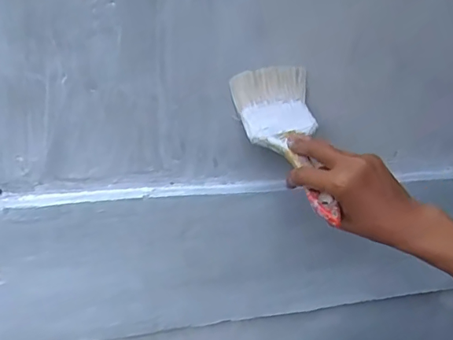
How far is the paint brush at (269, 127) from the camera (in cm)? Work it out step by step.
Edge pixels: (291, 65), (331, 225)
Physical span across the view ≈ 16.8 cm
Span in pixels = √((331 - 291)² + (225 - 65)²) = 165 px
Focal length ≈ 470 px
Depth = focal length × physical span / span in pixels = 470 × 16.8 / 165 = 47.9 cm
